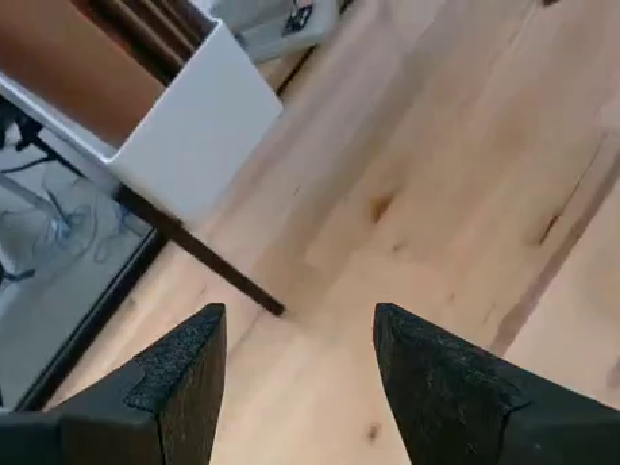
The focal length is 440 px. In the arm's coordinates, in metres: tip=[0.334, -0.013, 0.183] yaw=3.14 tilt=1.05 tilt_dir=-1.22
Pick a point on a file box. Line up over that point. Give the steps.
File box: at (192, 129)
Where the gripper would land: (464, 448)
Gap right in the image ~ -0.063 m
Gap up in the image ~ 0.129 m
Image right, in the arm's axes = (cos(yaw), sin(yaw)) = (cos(3.14), sin(3.14)) = (-1.000, 0.002)
Image up, in the arm's axes = (-sin(yaw), cos(yaw)) = (-0.002, -1.000)
Move = gap right * image right + gap up * image up = -0.063 * (-1.000, 0.002) + 0.129 * (-0.002, -1.000) = (0.063, -0.129) m
Goal = tip + move = (0.334, -0.013) + (0.063, -0.129) = (0.397, -0.142) m
Distance to move = sqrt(0.063**2 + (-0.129)**2) = 0.144 m
Lined up already (within 0.02 m)? 0.144 >= 0.02, so no
